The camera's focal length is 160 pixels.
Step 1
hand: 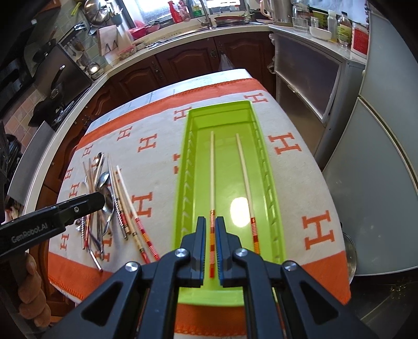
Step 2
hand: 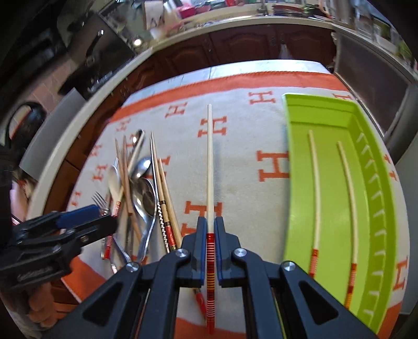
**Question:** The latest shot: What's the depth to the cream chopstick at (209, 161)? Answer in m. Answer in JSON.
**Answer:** {"answer_m": 0.150}

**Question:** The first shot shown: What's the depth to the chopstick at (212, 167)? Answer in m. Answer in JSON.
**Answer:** {"answer_m": 0.247}

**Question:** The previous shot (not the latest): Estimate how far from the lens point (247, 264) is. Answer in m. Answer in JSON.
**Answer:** {"answer_m": 0.068}

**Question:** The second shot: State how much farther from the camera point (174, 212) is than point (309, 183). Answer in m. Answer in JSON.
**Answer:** {"answer_m": 0.040}

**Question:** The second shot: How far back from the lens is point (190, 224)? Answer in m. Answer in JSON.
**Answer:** {"answer_m": 0.176}

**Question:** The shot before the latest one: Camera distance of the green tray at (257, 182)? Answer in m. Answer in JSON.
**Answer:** {"answer_m": 0.219}

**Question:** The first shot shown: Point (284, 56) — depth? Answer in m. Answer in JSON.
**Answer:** {"answer_m": 0.616}

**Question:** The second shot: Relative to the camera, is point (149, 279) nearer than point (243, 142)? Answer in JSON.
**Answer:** {"answer": true}

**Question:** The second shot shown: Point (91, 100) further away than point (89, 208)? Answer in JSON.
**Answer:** {"answer": true}

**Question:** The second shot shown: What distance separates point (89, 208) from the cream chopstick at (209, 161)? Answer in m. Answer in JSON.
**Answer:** {"answer_m": 0.154}

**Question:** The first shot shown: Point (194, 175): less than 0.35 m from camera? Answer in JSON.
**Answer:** {"answer": true}

